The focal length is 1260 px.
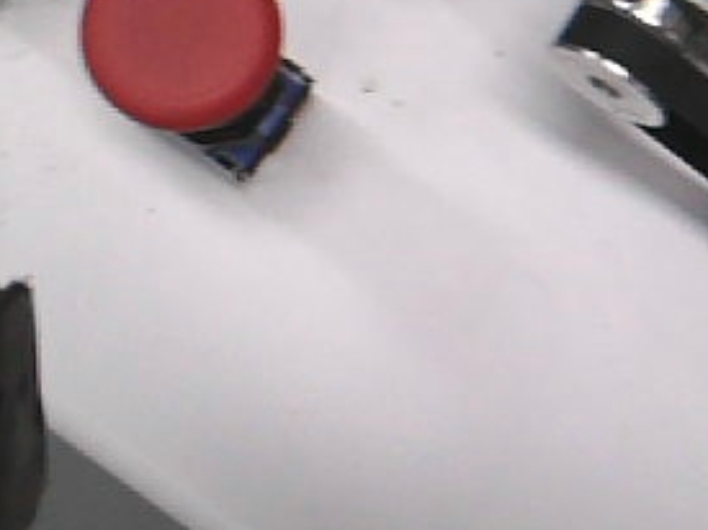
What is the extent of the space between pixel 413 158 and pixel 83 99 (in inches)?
3.23

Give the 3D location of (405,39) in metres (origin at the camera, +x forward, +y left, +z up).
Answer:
(0.313, -0.013, 0.056)

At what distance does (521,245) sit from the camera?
308mm

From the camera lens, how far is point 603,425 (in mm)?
303

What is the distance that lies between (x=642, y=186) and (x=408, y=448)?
0.276ft

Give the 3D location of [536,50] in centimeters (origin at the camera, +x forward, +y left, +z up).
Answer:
(31.2, -4.6, 5.3)

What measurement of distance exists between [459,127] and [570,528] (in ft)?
0.32

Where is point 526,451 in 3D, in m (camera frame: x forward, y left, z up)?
(0.303, -0.041, -0.043)

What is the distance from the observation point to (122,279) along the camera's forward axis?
31.1 centimetres

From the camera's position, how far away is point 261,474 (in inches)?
12.02

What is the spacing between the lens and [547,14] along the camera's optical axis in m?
0.31

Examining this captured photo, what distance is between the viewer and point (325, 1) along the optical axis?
0.32 metres

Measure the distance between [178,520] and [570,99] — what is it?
0.14m

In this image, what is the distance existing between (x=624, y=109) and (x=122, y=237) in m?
0.13

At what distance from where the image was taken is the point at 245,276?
310 millimetres

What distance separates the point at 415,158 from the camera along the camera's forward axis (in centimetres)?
31.1

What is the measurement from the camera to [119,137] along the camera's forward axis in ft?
1.03
